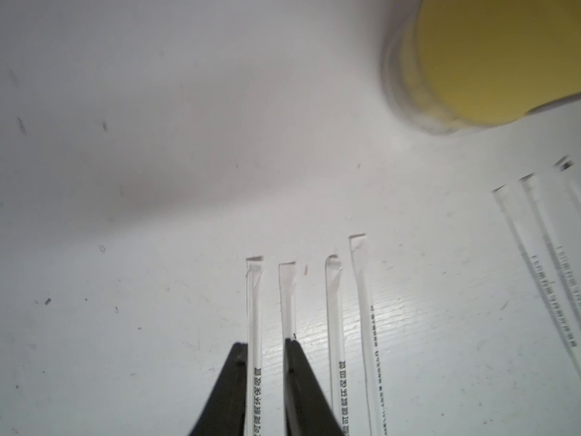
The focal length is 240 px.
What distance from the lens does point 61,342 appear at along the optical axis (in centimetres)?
18.2

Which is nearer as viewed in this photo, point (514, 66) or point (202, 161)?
point (514, 66)

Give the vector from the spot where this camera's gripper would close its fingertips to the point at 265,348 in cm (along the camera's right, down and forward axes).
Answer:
(-1.3, 5.6, 11.5)

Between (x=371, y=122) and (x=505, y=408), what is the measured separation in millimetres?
276

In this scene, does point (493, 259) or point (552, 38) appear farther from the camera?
point (493, 259)

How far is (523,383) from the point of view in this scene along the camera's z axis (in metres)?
0.25

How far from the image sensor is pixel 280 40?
205mm

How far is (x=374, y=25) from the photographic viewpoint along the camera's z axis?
219 mm

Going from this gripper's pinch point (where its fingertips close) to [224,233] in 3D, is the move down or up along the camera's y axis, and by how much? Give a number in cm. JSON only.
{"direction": "up", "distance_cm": 3.7}

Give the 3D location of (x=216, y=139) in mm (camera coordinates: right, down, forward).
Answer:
(-63, -62, 199)

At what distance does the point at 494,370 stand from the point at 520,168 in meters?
0.18

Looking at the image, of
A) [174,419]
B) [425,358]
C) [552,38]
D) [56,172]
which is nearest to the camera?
[552,38]

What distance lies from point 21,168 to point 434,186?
34.7 cm

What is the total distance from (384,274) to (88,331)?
0.833 ft

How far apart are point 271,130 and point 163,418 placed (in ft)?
0.80

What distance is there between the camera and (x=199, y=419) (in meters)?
0.06

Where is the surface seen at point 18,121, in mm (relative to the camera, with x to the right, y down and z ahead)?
(-216, -72, 172)

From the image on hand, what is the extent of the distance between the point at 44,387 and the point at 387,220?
0.31 meters

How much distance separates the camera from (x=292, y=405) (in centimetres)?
7.2

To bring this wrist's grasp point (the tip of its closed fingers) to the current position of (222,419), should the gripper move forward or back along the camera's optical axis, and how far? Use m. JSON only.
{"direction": "back", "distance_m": 0.035}

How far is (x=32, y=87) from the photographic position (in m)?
0.17

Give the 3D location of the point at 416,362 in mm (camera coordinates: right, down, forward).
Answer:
(112, 121, 235)

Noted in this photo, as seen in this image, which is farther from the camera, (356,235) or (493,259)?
(493,259)

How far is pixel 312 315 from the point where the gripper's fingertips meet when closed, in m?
0.13

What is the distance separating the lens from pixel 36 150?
0.17 m

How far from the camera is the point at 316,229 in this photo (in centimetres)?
21.5

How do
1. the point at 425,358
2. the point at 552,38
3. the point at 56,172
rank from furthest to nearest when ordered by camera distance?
the point at 425,358 → the point at 56,172 → the point at 552,38
